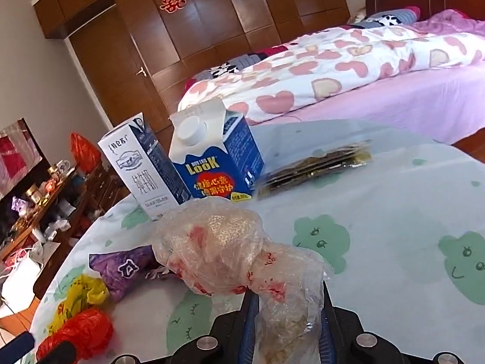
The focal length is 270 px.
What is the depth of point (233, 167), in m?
0.27
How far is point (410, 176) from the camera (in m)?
0.22
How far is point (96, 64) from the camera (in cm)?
265.2
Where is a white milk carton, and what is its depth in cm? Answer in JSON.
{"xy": [215, 155], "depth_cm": 26.4}
